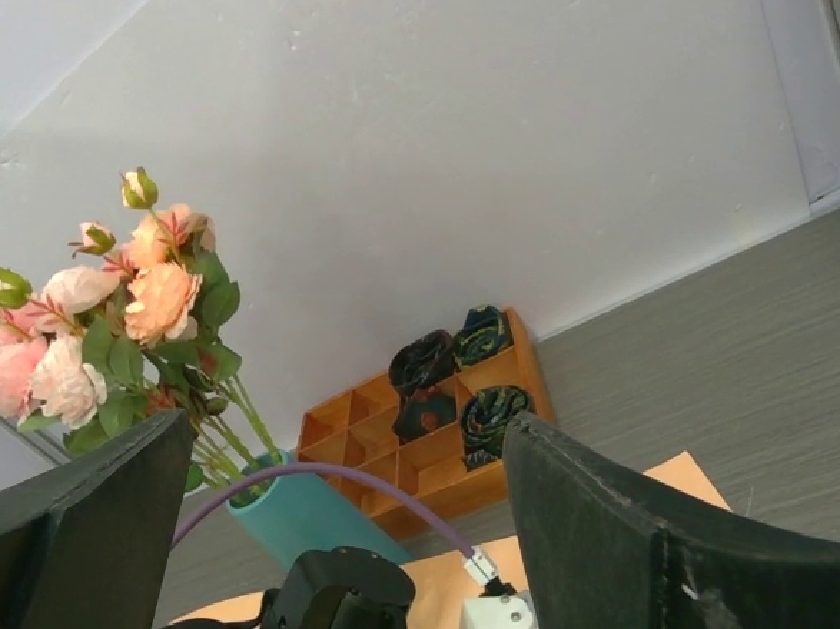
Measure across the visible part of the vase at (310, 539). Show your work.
Real size ≈ 8.3 cm
Edges: (284, 571), (347, 498)
Apparent size = √((347 - 284)² + (571 - 498)²) = 96 px
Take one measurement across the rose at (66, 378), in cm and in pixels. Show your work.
Real size ≈ 5.5 cm
Edges: (40, 362), (103, 402)
Apparent size = √((103 - 40)² + (402 - 362)²) = 75 px
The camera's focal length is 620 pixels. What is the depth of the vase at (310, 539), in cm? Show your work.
Distance from the camera = focal length × real size / apparent size = 620 × 8.3 / 96 = 53.6 cm
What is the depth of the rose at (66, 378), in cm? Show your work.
Distance from the camera = focal length × real size / apparent size = 620 × 5.5 / 75 = 45.5 cm
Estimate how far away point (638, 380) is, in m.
0.647
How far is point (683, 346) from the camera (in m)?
0.644
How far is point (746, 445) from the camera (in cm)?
52.3
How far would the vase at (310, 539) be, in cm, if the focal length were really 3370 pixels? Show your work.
Distance from the camera = focal length × real size / apparent size = 3370 × 8.3 / 96 = 291.4 cm
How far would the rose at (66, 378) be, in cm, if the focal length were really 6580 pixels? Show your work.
Distance from the camera = focal length × real size / apparent size = 6580 × 5.5 / 75 = 482.5 cm
